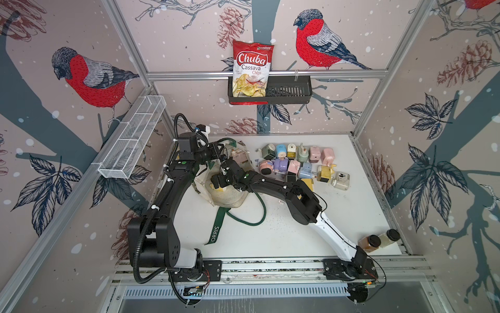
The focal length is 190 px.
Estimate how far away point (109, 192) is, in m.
0.73
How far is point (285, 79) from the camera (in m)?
0.94
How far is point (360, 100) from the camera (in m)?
1.08
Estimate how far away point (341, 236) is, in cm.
64.5
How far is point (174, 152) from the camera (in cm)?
64.5
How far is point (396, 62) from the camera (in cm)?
88.4
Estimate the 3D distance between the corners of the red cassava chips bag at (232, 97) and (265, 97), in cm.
15.8
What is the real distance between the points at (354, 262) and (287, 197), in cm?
31.8
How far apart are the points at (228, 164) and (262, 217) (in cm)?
30.6
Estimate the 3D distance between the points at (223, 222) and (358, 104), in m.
0.98
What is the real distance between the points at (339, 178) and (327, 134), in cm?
38.3
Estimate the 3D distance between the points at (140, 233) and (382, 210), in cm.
100.1
